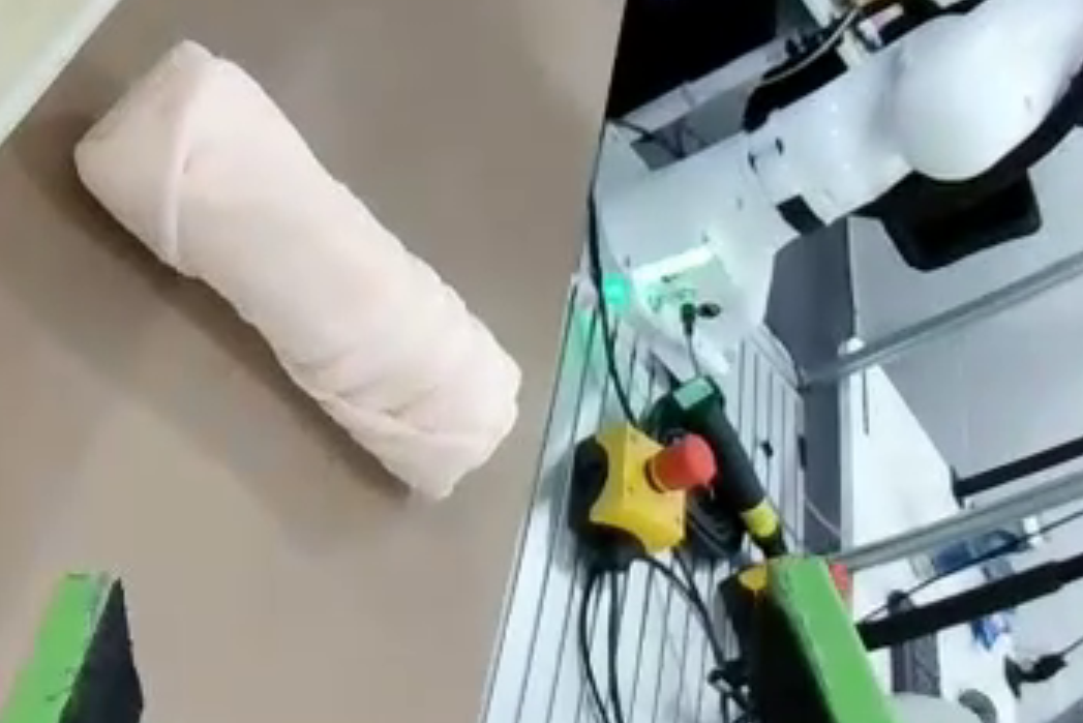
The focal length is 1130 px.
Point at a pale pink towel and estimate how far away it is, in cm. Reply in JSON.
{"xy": [200, 166], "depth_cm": 39.5}
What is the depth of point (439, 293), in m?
0.457
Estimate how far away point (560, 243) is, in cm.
68.4
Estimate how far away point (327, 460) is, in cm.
47.2
